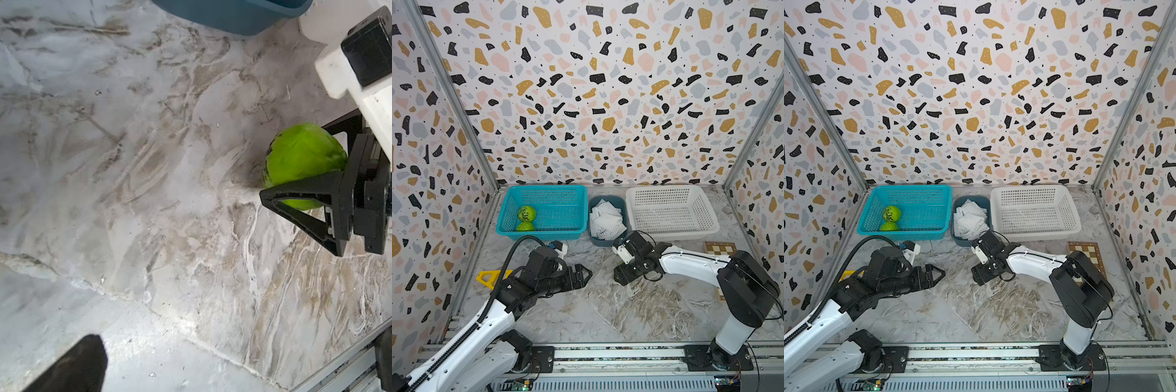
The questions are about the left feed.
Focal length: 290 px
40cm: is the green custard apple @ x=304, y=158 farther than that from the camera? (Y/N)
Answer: N
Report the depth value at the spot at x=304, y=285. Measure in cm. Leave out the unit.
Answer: 31.0
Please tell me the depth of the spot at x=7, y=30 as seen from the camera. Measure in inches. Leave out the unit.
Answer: 7.7
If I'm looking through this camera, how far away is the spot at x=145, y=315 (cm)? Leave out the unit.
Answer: 22.8
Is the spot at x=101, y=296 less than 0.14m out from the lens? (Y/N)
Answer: N
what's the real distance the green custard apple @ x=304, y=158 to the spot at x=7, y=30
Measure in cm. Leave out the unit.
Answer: 21.7
